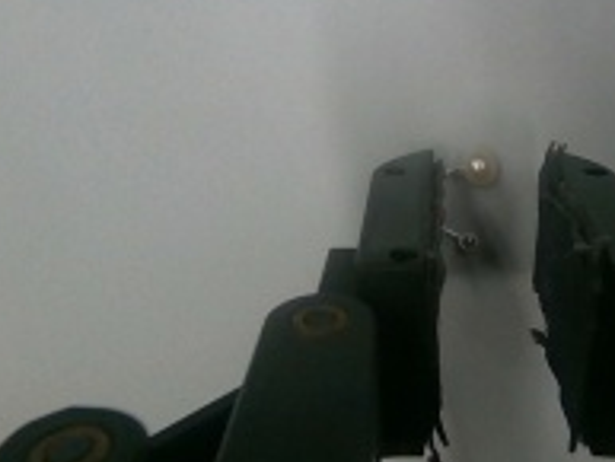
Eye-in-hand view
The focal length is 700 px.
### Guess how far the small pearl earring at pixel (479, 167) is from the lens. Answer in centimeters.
about 10.8 cm

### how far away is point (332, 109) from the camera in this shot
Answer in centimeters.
about 10.8 cm

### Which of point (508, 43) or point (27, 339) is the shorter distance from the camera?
point (508, 43)

